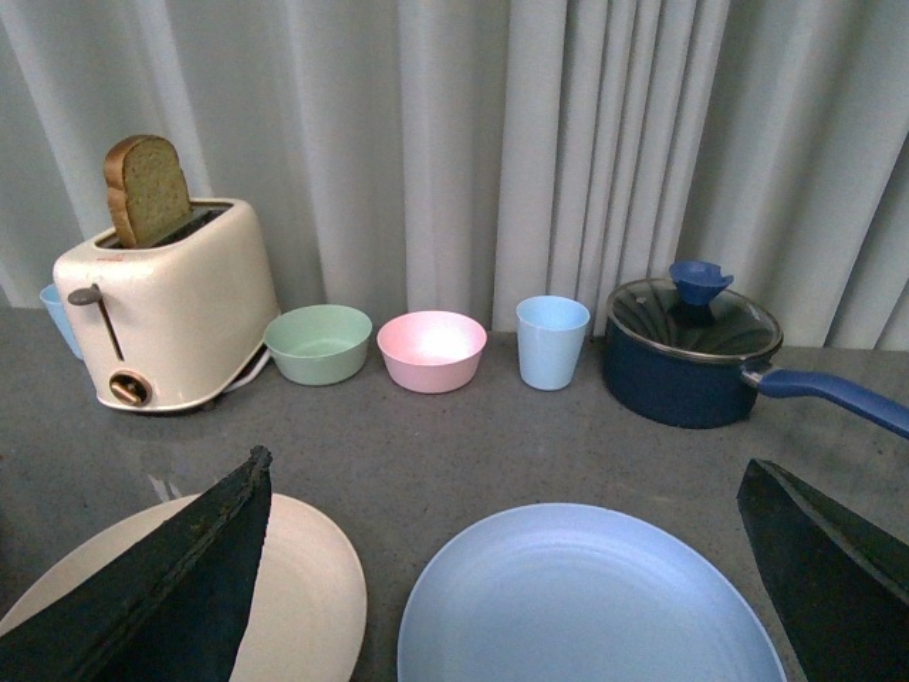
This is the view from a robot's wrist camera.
(1) To find the cream plate near (307, 618) in a copy of this photo rotated 180 degrees, should you look on the left or right?
A. left
B. right
Solution: B. right
(2) If the camera had to face the cream plate near (307, 618) squarely, which way would it rotate, left or right?
A. left
B. right
Solution: A. left
